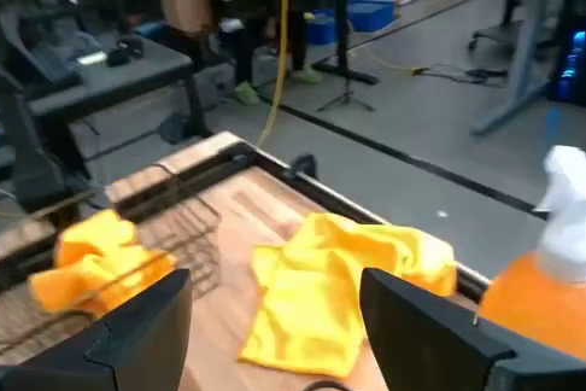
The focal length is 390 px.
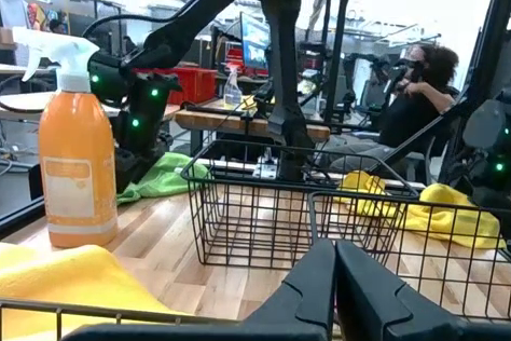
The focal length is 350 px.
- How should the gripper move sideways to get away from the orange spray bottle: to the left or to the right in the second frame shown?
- Right
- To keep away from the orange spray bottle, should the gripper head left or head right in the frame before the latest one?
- Left
